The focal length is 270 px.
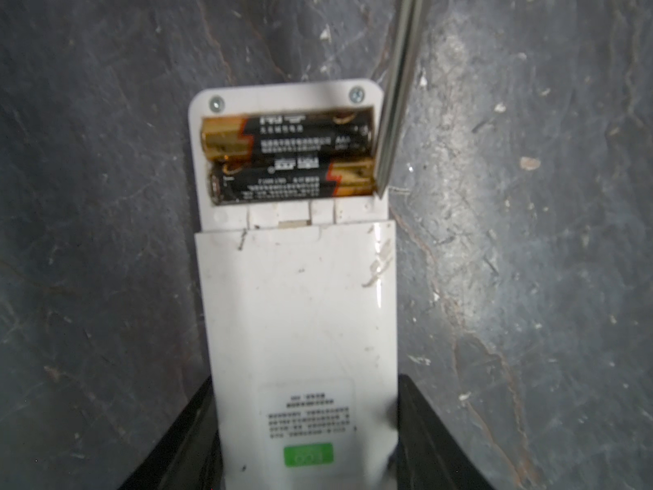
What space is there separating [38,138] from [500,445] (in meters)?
0.187

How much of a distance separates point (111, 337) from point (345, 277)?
0.085m

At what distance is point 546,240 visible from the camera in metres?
0.096

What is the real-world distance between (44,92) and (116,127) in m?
0.024

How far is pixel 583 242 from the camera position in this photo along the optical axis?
9.7 cm

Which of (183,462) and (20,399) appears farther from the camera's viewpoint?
(20,399)

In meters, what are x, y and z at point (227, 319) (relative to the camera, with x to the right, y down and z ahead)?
(-0.028, 0.019, 0.076)

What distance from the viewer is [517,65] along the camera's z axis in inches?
3.43

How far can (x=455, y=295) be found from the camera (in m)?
0.097

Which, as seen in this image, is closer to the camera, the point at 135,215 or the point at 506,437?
the point at 135,215

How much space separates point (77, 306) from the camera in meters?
0.090

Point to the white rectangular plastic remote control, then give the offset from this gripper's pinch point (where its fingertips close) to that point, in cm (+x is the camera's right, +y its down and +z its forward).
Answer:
(294, 297), offset (-0.2, -3.5, -1.9)

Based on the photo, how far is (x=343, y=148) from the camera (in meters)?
0.074

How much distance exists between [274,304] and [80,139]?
3.15 inches

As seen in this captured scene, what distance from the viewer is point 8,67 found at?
3.05 inches

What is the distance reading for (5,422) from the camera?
9.5 cm

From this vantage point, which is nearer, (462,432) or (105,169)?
(105,169)

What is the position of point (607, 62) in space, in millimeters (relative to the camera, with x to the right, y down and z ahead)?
(87, -53, 89)
